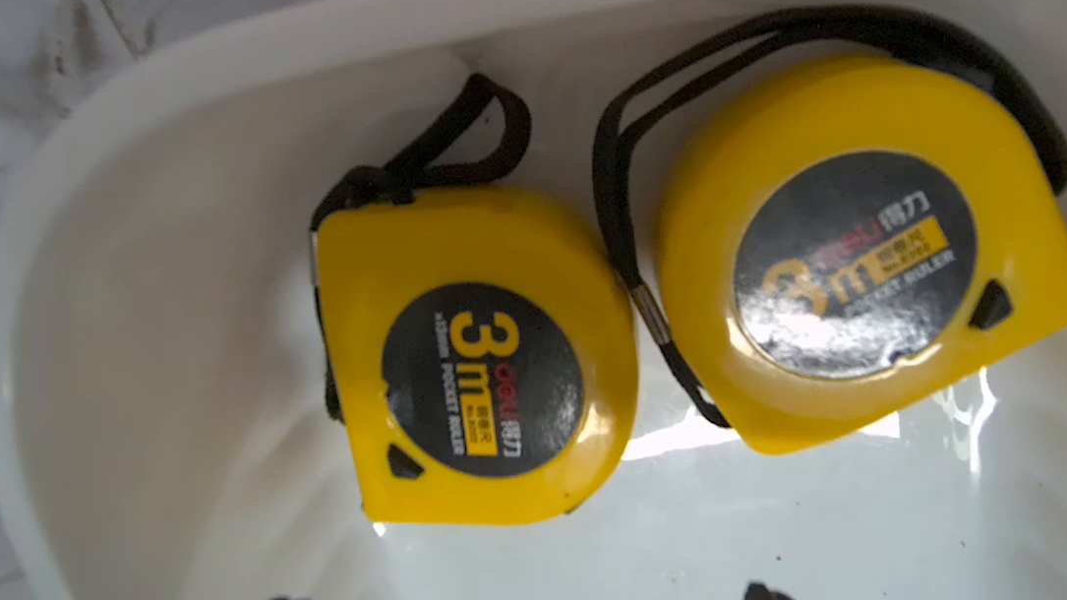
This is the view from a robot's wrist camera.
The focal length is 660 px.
Edge to edge, the yellow tape measure near (x=473, y=301) spans 0.051m.
